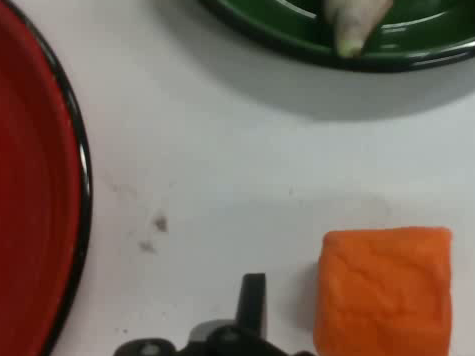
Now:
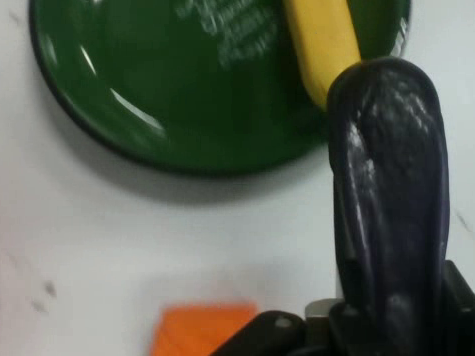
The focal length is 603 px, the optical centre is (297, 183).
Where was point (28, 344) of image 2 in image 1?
[134, 293]
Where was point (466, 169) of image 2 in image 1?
out of view
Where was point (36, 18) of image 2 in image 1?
out of view
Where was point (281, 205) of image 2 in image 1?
[454, 118]
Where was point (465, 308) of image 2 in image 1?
on the gripper
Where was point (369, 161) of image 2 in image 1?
out of view
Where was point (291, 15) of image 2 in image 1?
out of view
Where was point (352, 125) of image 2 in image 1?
out of view
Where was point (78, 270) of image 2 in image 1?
[195, 200]
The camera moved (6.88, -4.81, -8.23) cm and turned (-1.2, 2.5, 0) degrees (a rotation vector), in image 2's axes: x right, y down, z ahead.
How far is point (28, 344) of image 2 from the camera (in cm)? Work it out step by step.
In image 1: (134, 293)
Lens distortion: small
Without the rotation = (134, 293) rotated by (1.2, -2.5, 0) degrees = (106, 281)
Shift in x = 106 - 28 = 78 px
Pixels from centre = 106 - 297 = -191 px
Depth = (focal length * move right - pixels from centre * move ahead) / shift = (603 * 6.88 - (-191) * (-8.23)) / 78 = (4148.64 - 1571.93) / 78 = 2576.71 / 78 = 33.0 cm
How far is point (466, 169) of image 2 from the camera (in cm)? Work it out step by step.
In image 1: out of view, so can't triangulate
Depth ≈ 36.6 cm
